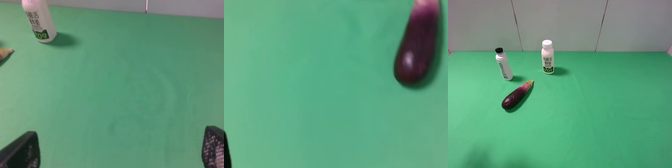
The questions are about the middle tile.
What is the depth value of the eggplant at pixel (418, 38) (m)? It's about 0.338 meters away.
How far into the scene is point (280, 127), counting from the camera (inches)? About 14.0 inches from the camera.
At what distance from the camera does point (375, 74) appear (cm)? Around 36.9 centimeters.
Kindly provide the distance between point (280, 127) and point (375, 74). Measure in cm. Approximately 13.2 centimeters.
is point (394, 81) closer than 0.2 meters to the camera no
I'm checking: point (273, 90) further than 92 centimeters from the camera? no
